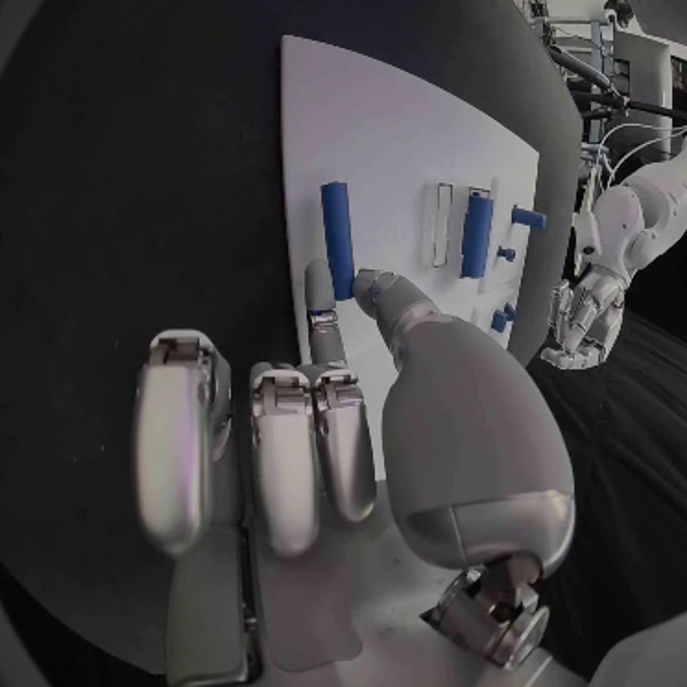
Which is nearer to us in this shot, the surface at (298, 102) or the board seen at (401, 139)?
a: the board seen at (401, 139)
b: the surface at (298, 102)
b: the surface at (298, 102)
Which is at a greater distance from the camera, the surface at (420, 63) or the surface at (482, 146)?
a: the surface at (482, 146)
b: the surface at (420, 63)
a: the surface at (482, 146)
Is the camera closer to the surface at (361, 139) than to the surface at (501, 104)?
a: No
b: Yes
b: Yes
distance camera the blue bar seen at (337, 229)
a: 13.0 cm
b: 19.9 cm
a: 13.0 cm
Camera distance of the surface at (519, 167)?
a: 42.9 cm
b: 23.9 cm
b: 23.9 cm
